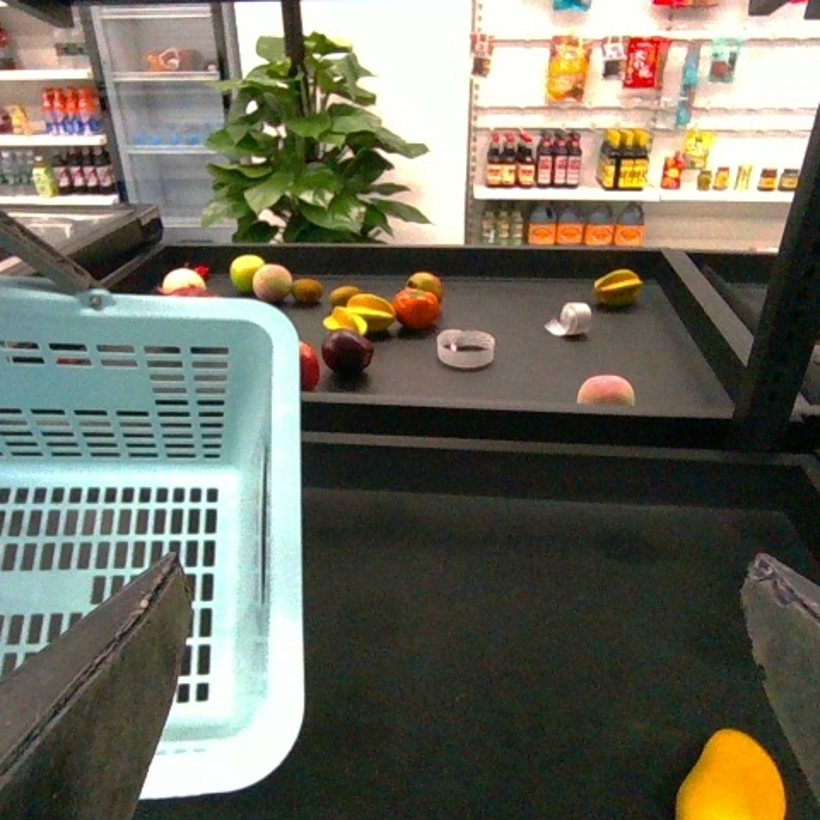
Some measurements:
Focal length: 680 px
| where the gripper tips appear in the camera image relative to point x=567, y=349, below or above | Below. |
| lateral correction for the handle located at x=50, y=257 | Left: 19.7 cm. |
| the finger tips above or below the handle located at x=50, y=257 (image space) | Below. |
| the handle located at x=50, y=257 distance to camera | 36.9 cm. |
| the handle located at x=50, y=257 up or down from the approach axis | Down. |
